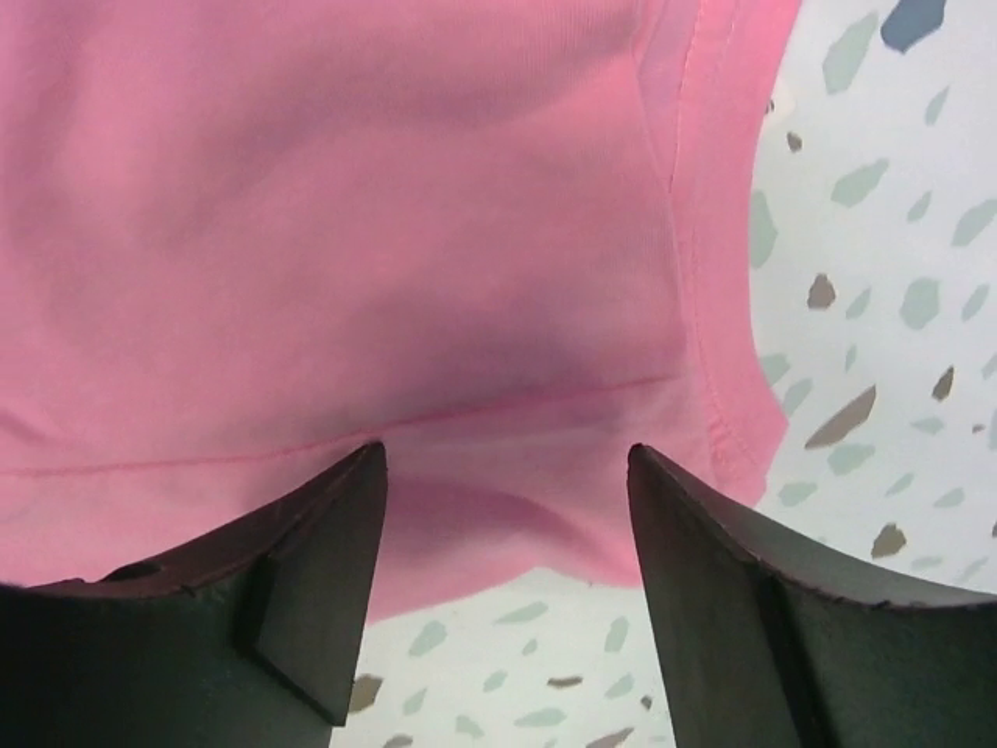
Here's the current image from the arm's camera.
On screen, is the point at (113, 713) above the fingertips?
no
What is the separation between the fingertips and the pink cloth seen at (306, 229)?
0.068 meters
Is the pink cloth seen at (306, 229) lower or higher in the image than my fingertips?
higher
